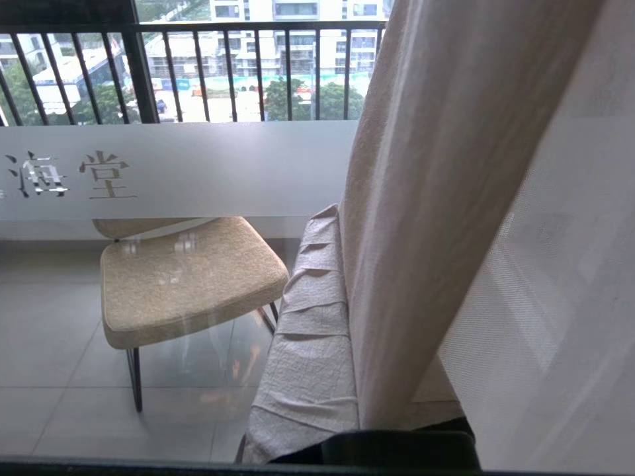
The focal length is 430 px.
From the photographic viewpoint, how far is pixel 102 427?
1446mm

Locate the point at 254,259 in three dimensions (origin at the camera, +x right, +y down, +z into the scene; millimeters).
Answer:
(-230, 81, 1549)

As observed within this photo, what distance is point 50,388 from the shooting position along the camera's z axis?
156.3cm

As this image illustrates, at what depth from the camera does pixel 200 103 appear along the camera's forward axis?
6.290 ft

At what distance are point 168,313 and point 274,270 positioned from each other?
1.221ft

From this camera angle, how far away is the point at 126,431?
1.438 metres

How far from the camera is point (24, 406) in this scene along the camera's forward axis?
150.2cm

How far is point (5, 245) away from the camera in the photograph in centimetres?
218.8

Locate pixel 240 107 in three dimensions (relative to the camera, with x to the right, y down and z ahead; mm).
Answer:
(-346, -583, 1915)

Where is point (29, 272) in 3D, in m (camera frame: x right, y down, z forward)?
(-1.419, 0.172, 2.054)

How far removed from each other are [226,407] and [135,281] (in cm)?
55.0

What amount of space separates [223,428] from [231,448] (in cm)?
8.3

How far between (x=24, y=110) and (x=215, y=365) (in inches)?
57.45

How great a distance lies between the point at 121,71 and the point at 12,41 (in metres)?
0.439

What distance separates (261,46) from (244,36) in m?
0.080

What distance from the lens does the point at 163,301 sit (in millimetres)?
1376

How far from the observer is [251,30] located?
5.761ft

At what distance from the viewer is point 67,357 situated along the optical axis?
1672 millimetres
